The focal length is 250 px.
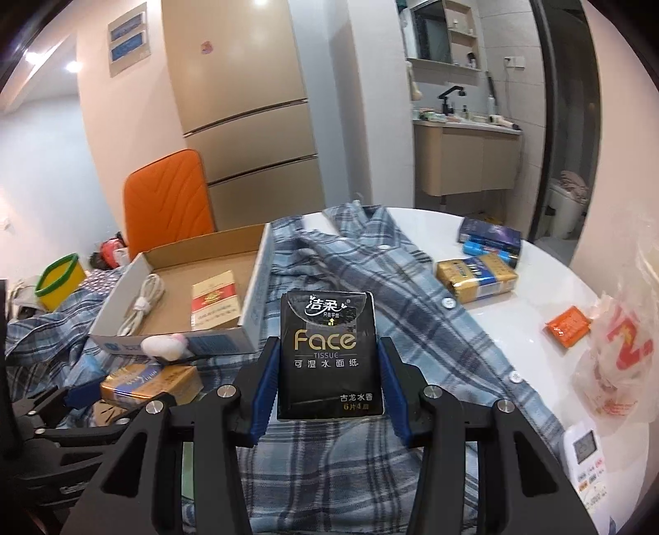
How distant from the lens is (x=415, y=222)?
0.377 m

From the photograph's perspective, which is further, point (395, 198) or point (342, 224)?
point (395, 198)

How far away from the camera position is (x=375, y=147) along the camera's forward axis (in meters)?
1.049

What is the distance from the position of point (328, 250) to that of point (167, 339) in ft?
0.619

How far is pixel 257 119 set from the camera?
82.1cm

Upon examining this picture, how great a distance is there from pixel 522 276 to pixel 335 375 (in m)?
0.281

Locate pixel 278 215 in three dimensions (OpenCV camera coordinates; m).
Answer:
(-0.226, -0.274, 1.085)

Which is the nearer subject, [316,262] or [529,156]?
[316,262]

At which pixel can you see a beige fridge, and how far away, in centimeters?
[247,103], 77.0 centimeters

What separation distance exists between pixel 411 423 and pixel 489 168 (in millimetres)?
1604

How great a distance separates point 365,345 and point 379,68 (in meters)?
1.201

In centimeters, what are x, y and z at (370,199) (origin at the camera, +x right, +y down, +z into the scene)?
(21.3, -40.4, 125.0)

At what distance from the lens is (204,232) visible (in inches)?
22.57

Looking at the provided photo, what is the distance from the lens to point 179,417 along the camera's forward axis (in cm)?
6.2

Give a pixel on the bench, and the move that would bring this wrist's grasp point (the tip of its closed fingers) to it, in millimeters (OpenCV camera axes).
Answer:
(531,288), offset (241, -23, 101)

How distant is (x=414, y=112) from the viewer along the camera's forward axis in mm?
1070

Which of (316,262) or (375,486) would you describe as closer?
(375,486)

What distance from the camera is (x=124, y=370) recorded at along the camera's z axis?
6.32 inches

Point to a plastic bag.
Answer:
(622, 350)

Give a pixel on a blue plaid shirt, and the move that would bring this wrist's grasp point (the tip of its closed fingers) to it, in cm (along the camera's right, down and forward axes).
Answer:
[371, 280], offset (3.7, -3.4, 9.8)

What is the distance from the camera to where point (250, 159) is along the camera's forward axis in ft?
2.991

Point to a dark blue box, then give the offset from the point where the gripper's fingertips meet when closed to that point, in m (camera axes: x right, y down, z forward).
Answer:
[490, 237], offset (0.219, -0.092, 0.162)

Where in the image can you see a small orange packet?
(569, 325)
